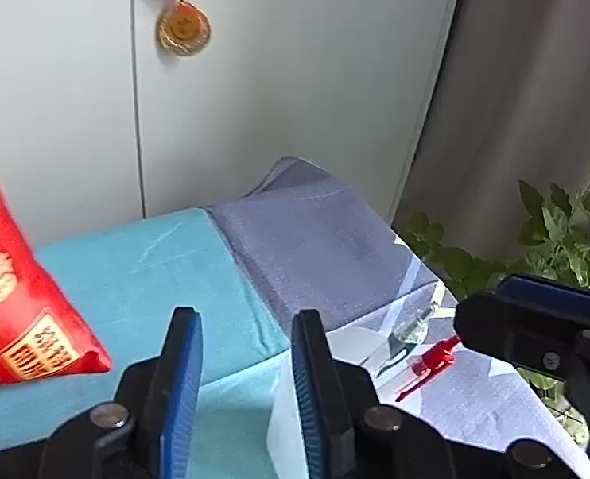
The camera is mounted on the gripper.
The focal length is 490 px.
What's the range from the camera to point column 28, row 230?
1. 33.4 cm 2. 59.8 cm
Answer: 2. 59.8 cm
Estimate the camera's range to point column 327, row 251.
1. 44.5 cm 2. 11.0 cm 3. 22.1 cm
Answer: 1. 44.5 cm
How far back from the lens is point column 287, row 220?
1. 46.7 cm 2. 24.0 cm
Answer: 1. 46.7 cm
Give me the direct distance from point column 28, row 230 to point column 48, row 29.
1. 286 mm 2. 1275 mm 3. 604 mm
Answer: 1. 286 mm
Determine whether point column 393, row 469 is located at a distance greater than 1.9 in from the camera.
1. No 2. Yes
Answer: 2. Yes
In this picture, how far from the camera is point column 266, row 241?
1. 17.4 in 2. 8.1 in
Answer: 1. 17.4 in
